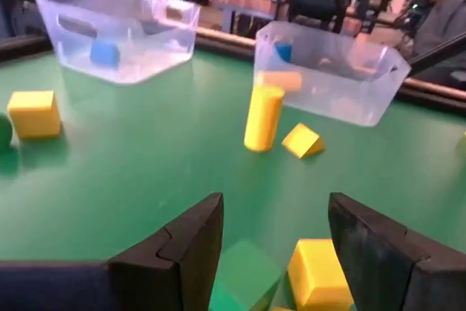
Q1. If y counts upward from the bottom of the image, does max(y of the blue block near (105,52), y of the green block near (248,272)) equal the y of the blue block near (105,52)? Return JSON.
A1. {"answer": "yes"}

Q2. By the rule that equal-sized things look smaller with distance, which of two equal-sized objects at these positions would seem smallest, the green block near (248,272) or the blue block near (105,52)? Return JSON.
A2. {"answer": "the blue block"}

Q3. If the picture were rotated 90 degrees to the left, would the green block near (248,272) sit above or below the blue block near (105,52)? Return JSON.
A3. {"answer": "above"}

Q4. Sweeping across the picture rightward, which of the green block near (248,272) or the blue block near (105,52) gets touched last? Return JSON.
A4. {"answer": "the green block"}

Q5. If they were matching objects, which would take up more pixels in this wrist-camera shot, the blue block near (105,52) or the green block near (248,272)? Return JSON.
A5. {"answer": "the green block"}

